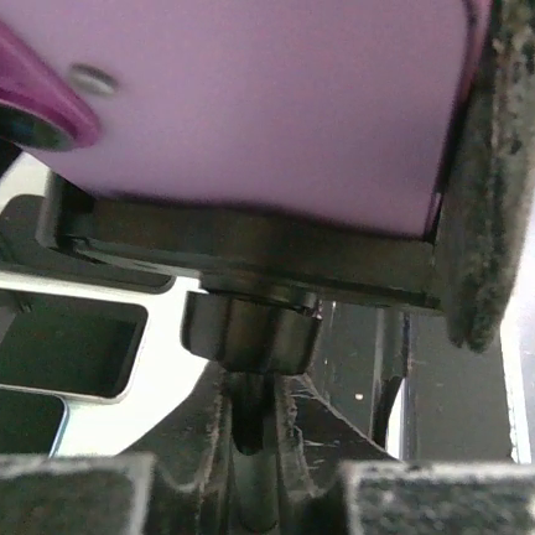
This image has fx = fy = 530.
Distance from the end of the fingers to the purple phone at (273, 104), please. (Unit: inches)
3.7

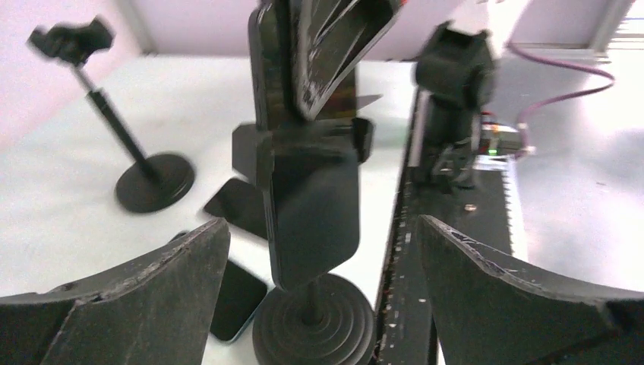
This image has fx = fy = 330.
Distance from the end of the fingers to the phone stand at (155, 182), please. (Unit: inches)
15.4

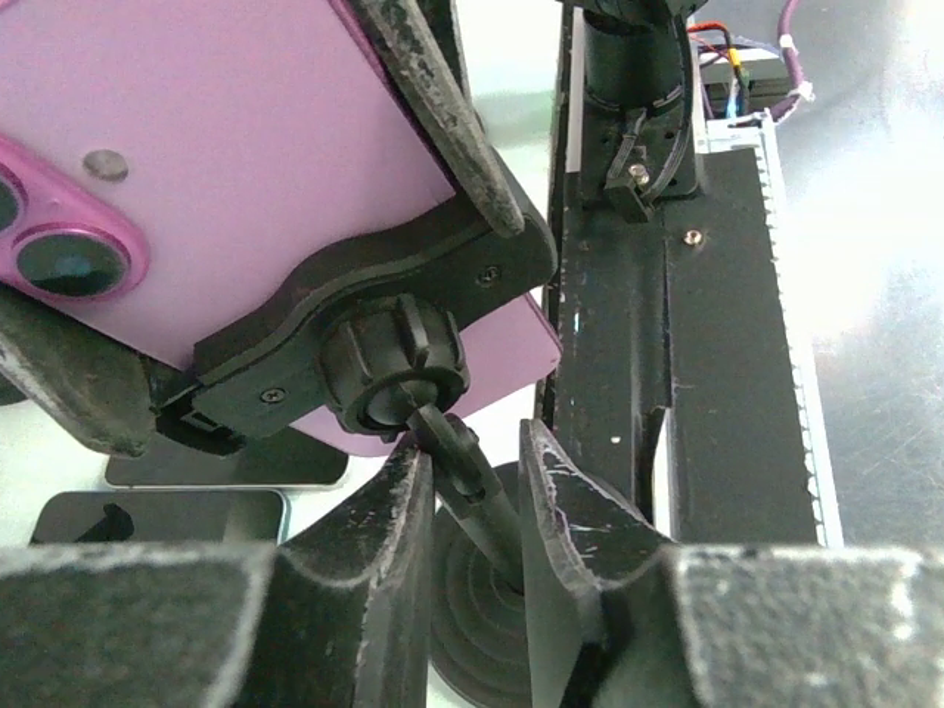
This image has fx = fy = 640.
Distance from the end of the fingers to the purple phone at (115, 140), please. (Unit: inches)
3.7

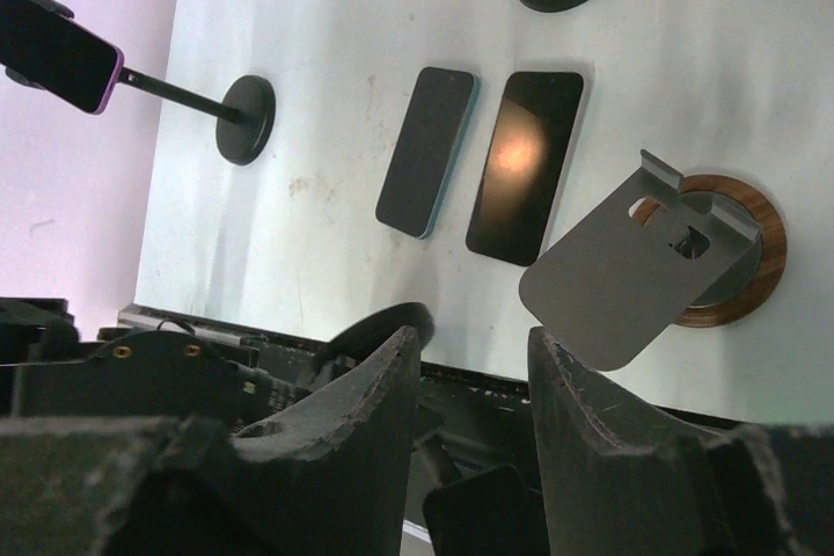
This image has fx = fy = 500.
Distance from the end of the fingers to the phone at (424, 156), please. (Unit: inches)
12.5

